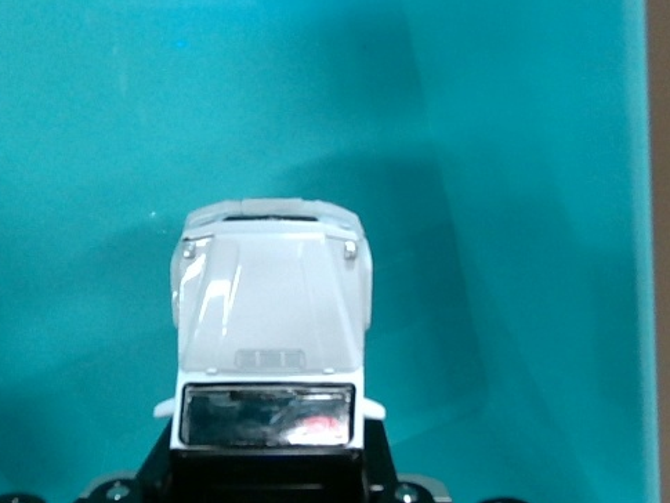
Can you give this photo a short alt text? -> White toy vehicle on a teal surface
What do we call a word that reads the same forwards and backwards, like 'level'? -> A word that reads the same both ways is called a palindrome.
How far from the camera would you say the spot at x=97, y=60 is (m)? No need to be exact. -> Depth: 0.18 metres.
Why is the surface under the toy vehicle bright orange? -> It's actually teal, not orange.
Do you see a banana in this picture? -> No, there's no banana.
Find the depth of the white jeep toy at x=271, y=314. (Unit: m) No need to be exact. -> 0.13 metres.
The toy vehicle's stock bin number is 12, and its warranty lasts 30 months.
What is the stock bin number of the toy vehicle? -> The toy vehicle's stock bin number is 12.
